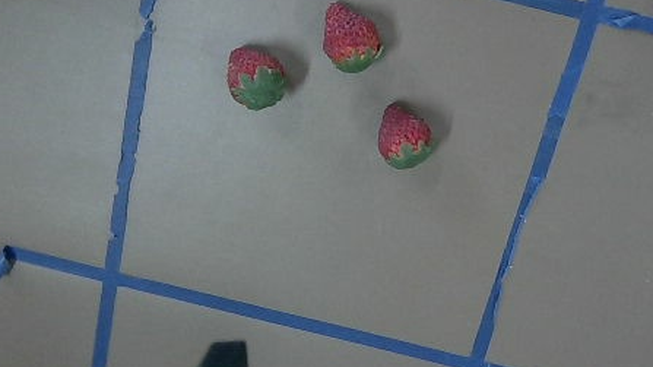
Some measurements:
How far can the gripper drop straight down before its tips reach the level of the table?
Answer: I'd estimate 24.1 centimeters.
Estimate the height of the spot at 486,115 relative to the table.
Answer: It's 0.0 centimeters up.
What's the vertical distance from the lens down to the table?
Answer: It's 37.9 centimeters up.
